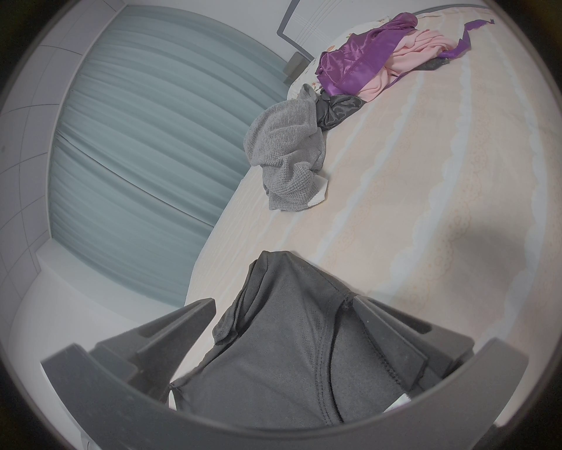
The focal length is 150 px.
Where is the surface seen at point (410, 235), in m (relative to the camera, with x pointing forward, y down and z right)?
(0.090, 0.007, 0.094)

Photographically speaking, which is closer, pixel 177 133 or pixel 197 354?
pixel 197 354

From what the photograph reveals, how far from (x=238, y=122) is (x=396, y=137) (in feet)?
4.502

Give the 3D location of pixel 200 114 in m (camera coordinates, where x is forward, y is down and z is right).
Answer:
(1.004, -0.930, -0.680)

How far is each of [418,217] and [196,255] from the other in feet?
5.864

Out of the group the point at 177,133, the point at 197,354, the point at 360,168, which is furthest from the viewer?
the point at 177,133

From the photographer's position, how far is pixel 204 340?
30.1 cm

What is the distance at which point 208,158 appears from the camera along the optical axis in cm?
118.5

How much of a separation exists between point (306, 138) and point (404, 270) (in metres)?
0.258

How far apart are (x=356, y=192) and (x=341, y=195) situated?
0.020m

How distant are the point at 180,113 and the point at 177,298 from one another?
2.218m

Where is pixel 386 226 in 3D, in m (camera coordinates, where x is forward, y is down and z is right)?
(0.109, 0.001, 0.086)

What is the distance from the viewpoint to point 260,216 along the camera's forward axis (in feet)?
1.165

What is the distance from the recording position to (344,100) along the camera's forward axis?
227 millimetres

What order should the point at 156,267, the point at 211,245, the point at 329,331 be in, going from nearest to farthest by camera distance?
1. the point at 329,331
2. the point at 211,245
3. the point at 156,267

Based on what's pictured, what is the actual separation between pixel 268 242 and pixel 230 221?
425 millimetres

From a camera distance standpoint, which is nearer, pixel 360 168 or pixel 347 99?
pixel 360 168

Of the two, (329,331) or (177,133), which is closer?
(329,331)

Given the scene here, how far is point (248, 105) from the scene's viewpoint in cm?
109.6

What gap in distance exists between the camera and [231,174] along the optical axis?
130.7 cm

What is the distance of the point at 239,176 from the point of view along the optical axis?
133.3 cm

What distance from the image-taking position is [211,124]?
107.1 cm

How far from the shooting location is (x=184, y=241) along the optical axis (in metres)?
1.411
